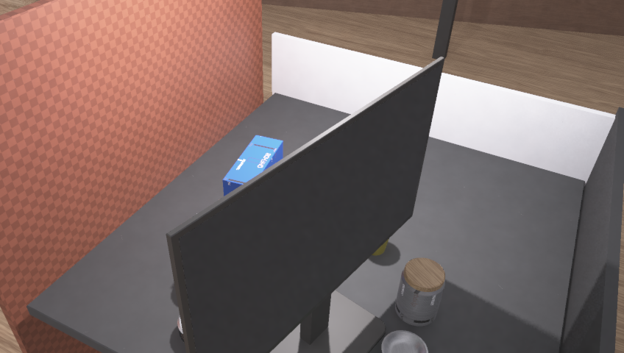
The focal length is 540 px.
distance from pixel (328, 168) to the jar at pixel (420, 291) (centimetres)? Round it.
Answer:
Approx. 38 centimetres
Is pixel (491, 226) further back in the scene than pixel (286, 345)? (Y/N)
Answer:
Y
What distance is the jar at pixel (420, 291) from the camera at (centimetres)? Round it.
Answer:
Approx. 100 centimetres
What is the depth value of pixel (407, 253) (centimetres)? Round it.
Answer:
Approx. 122 centimetres
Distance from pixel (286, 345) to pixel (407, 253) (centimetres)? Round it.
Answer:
Approx. 37 centimetres
